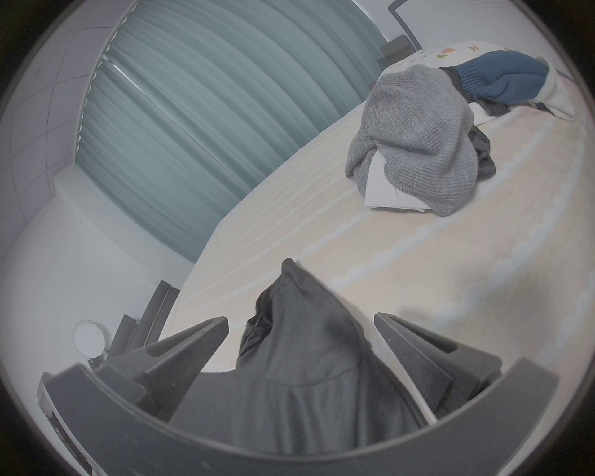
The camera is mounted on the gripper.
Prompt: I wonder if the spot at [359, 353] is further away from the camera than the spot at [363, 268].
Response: no

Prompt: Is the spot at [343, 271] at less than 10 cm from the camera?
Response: no

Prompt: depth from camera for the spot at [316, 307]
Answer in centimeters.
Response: approximately 15.9 cm

